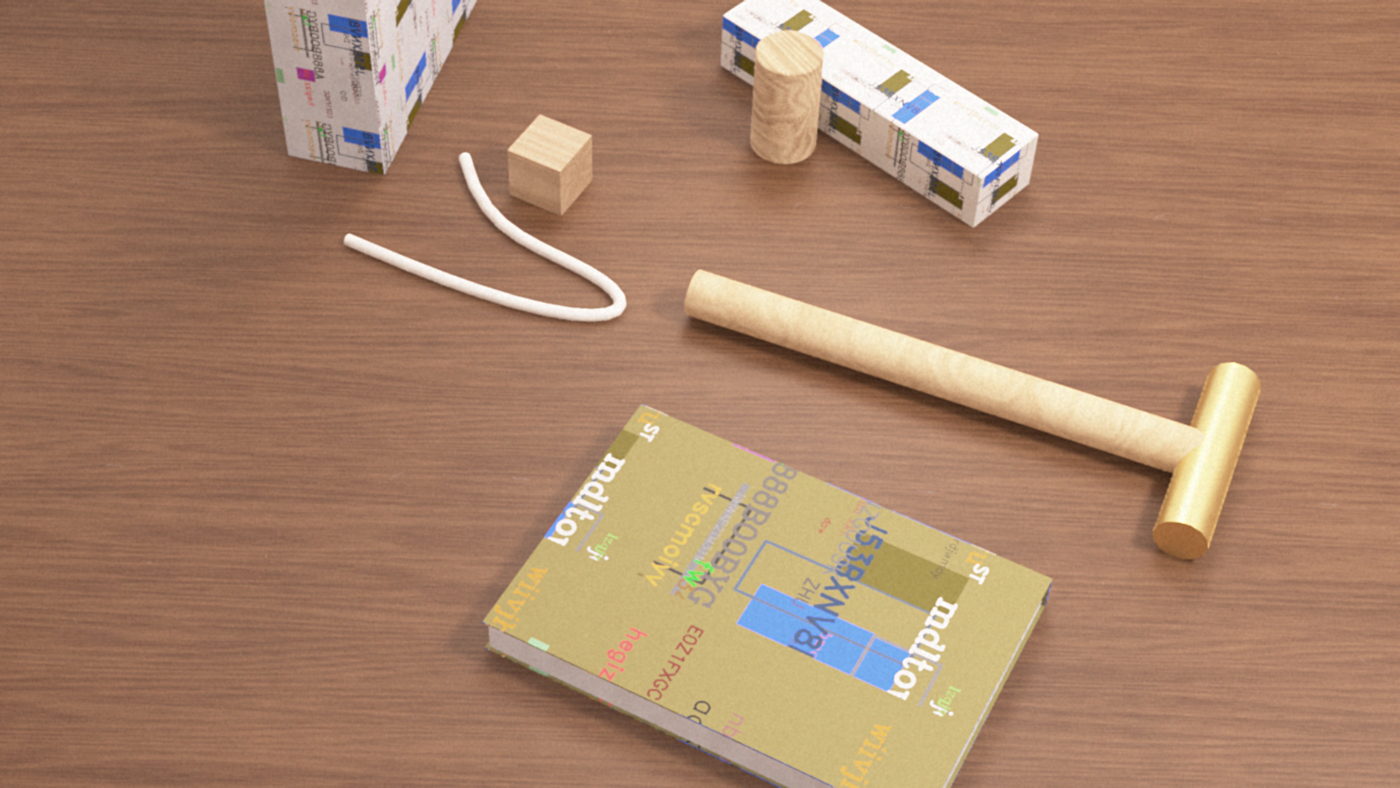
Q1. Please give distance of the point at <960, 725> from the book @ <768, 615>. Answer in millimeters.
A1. 101 millimeters

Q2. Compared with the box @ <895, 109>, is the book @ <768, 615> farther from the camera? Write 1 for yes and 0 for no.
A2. 0

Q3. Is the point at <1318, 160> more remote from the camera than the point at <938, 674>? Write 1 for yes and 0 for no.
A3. 1

